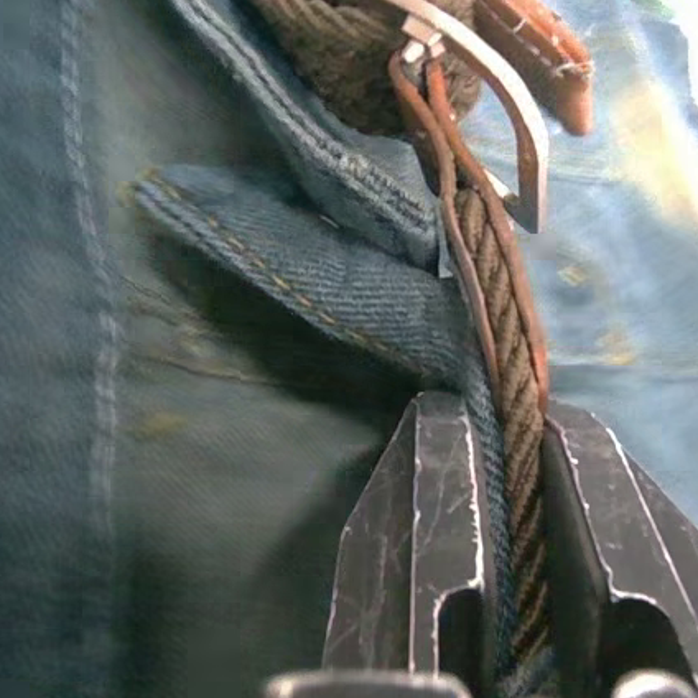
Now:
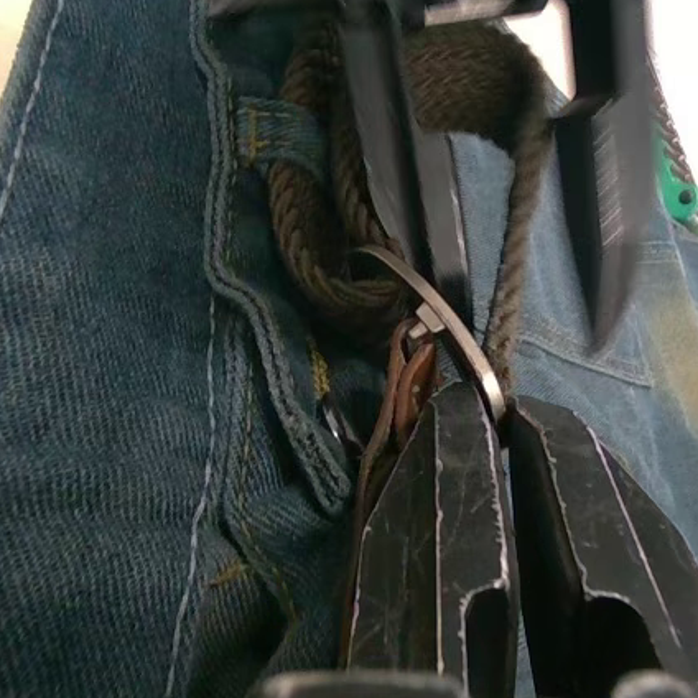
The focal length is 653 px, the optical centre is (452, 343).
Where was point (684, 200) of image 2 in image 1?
out of view
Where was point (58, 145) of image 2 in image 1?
out of view
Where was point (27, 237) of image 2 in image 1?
out of view
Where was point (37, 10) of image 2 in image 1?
out of view
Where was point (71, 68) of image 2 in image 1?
out of view
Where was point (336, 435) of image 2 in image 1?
moved
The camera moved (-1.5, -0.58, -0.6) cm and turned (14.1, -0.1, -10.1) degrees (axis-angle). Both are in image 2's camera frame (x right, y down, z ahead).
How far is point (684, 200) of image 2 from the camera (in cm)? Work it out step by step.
Match in image 1: out of view, so can't triangulate
Estimated depth: about 47.6 cm
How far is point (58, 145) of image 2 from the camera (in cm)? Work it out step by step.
Match in image 1: out of view, so can't triangulate
Estimated depth: about 10.1 cm
